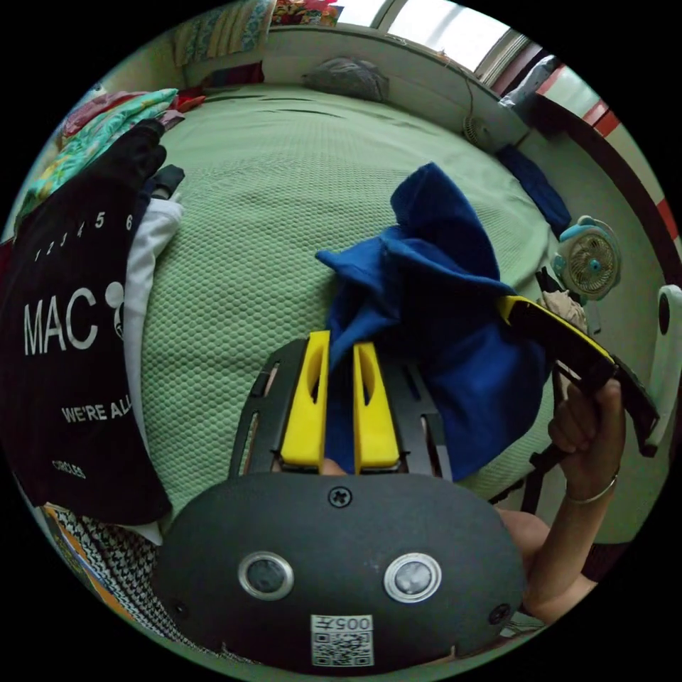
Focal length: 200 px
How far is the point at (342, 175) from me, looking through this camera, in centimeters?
approximately 25.3 centimeters

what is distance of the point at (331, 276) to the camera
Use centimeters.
approximately 20.8 centimeters

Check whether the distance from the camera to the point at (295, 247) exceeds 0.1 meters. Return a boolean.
true

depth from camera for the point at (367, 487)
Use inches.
approximately 2.0 inches

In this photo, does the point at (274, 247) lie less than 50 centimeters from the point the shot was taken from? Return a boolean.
true

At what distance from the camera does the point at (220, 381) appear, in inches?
approximately 6.5 inches

